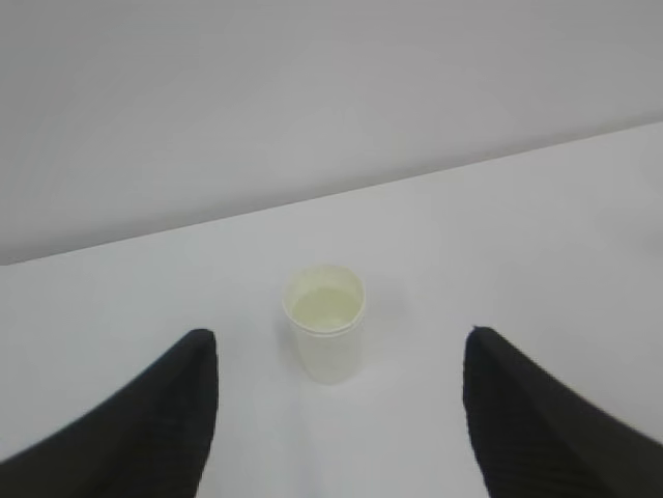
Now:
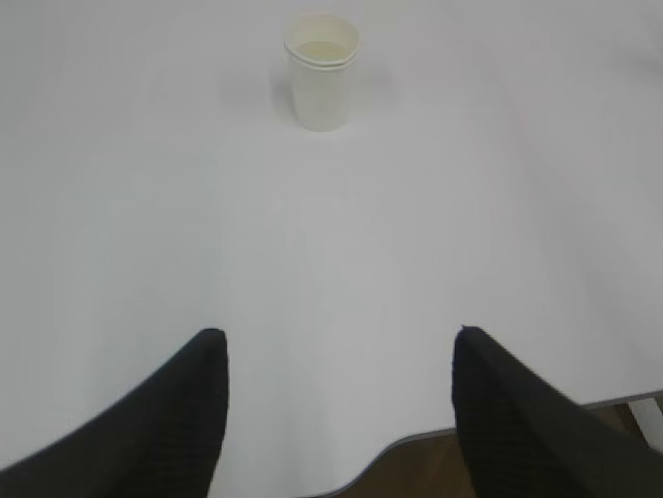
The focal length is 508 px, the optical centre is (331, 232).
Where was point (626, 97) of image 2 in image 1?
out of view
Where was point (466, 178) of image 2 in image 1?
hidden
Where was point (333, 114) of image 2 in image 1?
[346, 368]
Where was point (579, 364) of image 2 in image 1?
out of view
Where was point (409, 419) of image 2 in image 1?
out of view
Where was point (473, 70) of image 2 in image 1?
[492, 280]
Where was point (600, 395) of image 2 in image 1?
out of view
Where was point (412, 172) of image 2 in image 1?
[451, 432]
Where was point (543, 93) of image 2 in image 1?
[577, 300]
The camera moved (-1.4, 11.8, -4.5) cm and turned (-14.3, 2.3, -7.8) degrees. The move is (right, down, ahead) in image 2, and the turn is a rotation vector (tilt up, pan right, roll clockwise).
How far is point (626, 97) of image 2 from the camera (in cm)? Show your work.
In image 1: out of view, so can't triangulate
Depth by eye ~ 54.8 cm
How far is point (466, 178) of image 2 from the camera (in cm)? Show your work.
In image 1: hidden, so can't triangulate
Depth by eye ~ 47.5 cm
